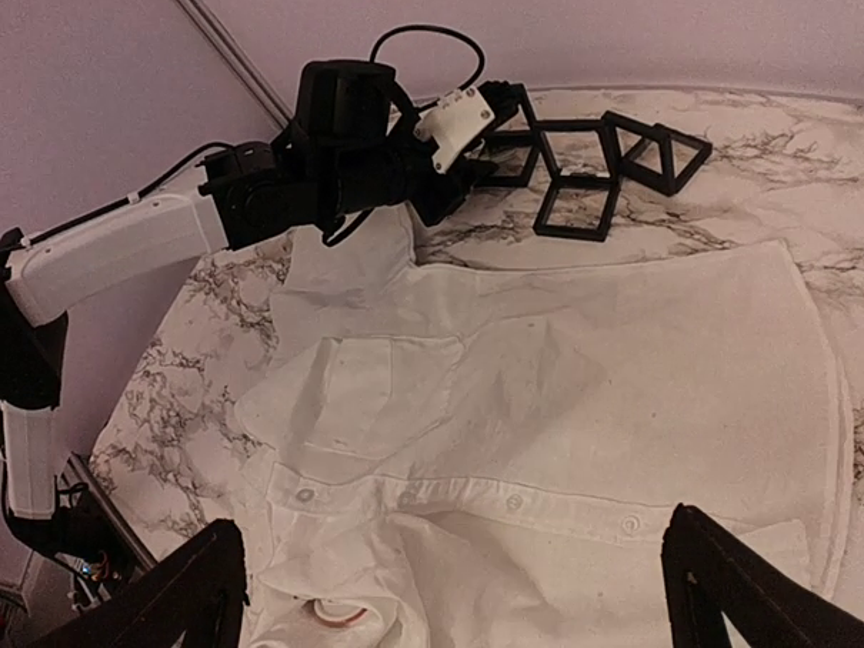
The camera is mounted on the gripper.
1. Operator check: the garment at pixel (490, 440) left or right of TCP?
Right
2. How much reach is still needed along the approach axis to get level with the garment at pixel (490, 440)? A rough figure will do.
Around 193 millimetres
